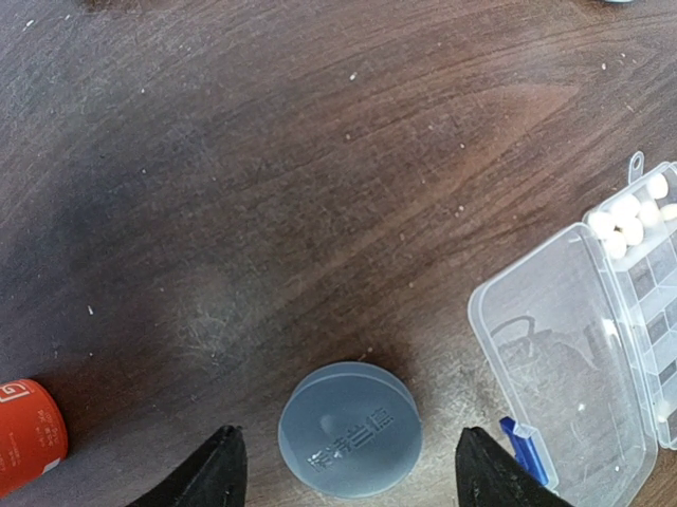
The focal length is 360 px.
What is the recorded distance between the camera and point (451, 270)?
0.132 metres

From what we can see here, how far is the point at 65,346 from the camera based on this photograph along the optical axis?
13.9cm

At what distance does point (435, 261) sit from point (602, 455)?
12.9 centimetres

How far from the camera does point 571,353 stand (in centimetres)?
12.7

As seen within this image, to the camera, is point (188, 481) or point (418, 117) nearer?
point (188, 481)

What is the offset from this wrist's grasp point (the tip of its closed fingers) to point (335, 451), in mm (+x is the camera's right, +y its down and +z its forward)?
(-5, 12, 19)

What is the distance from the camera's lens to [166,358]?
0.447ft

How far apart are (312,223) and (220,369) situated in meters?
0.070

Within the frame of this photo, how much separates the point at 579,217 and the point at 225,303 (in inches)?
5.96

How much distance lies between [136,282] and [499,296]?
0.152m

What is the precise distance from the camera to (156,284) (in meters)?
0.137

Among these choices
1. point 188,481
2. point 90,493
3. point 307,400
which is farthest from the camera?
point 90,493

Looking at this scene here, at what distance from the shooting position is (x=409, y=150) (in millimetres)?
134

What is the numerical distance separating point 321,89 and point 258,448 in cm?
15.3

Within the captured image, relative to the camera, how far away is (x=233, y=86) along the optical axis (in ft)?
0.455

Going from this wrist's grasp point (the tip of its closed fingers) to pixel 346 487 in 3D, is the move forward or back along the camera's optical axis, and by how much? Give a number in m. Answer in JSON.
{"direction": "forward", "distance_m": 0.019}

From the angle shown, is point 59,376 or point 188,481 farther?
point 59,376

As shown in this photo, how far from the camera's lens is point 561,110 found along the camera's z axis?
0.430ft

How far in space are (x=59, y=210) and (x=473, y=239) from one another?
0.199m

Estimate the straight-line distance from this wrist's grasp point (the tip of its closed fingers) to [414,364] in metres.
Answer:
0.047

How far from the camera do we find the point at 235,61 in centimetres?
13.9

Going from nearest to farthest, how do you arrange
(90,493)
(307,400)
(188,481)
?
1. (188,481)
2. (307,400)
3. (90,493)

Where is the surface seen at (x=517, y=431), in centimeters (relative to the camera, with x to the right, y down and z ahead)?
(5.6, 5.5, 9.9)

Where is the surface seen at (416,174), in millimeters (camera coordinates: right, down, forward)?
(26, -35, 133)

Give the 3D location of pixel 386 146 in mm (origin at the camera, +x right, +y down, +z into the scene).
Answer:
(15, -46, 134)

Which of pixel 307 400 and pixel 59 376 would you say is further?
pixel 59 376

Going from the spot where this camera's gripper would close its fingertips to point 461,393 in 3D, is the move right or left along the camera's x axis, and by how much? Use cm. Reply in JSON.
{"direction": "right", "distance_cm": 4.4}
